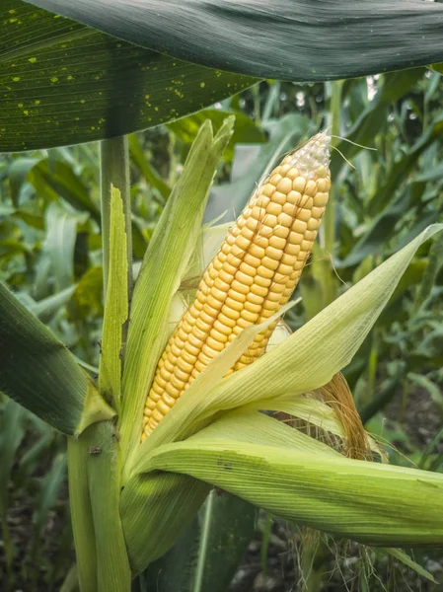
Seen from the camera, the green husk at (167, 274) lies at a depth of 42.4 cm.
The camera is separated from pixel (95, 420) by 40.5 cm.
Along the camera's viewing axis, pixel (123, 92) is 38.9 cm out.
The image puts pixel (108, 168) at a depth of 42.3 cm.
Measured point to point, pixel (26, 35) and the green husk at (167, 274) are 13.4 cm apart.
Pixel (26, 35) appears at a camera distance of 35.9 cm.
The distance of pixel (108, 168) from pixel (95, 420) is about 12.8 cm.
